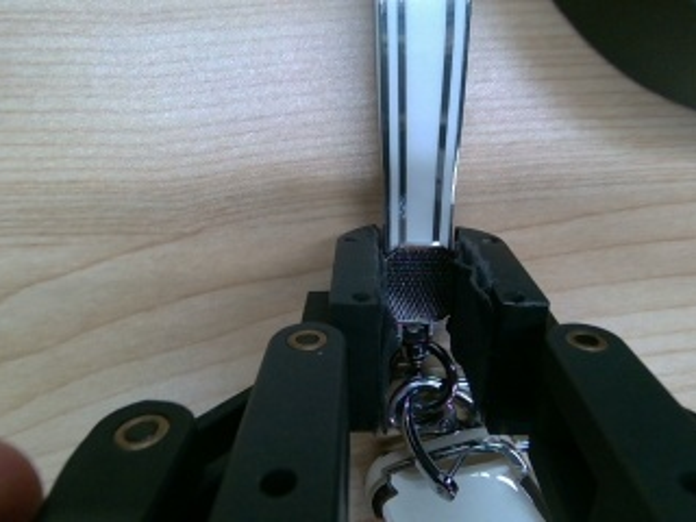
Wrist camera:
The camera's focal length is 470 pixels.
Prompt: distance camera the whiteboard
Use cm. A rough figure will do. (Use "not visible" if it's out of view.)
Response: not visible

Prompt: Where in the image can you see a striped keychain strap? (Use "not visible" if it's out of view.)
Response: (416,131)

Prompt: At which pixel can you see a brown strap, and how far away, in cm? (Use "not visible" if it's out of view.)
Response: not visible

